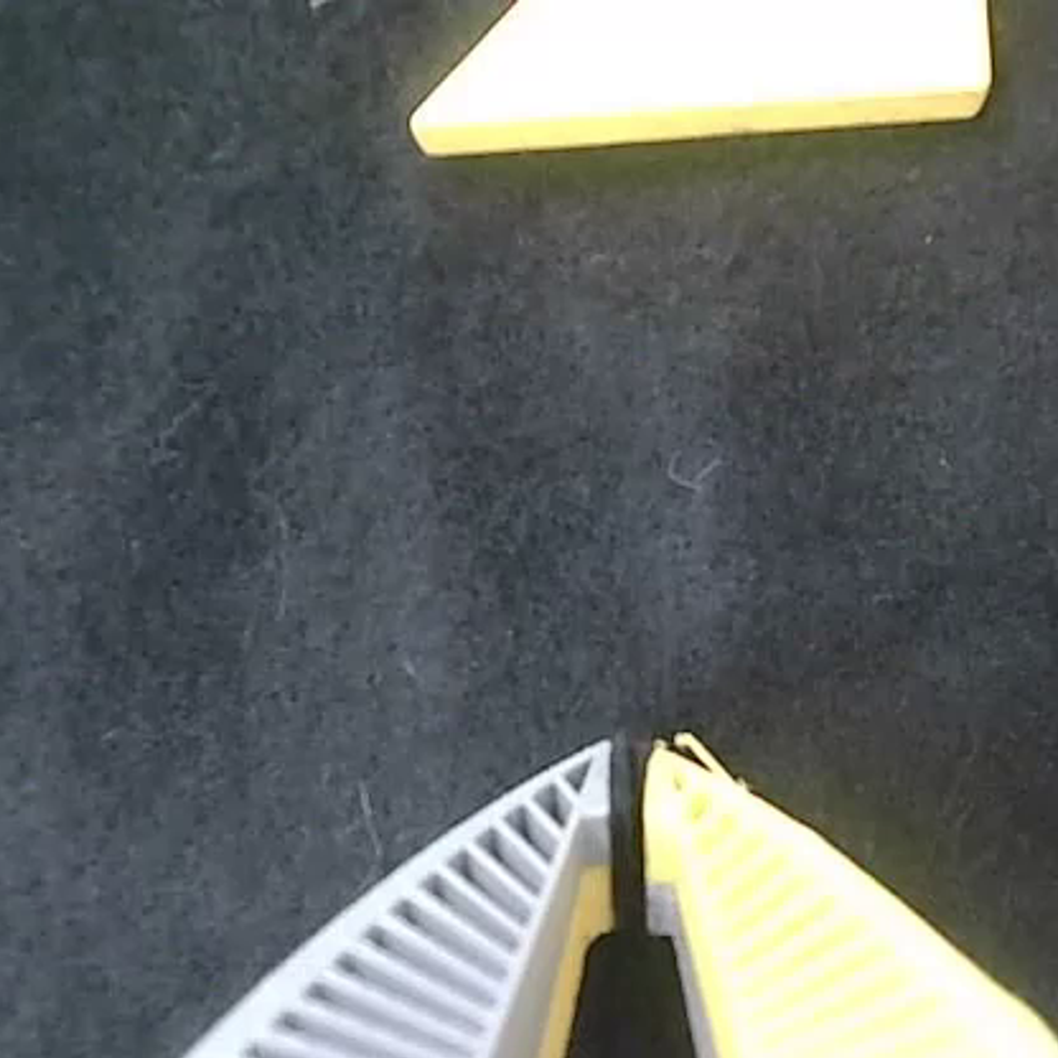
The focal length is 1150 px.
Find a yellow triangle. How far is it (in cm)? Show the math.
Position in the image: (713, 72)
Edges: (440, 82), (991, 45)
Apparent span = sqrt((991 - 440)**2 + (82 - 45)**2) = 552 px
Actual span ~ 6.4 cm
Depth = focal length * actual span / apparent span = 1150 * 6.4 / 552 = 13.3 cm
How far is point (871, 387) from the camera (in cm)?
13.4
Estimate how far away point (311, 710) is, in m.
0.13
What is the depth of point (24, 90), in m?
0.14
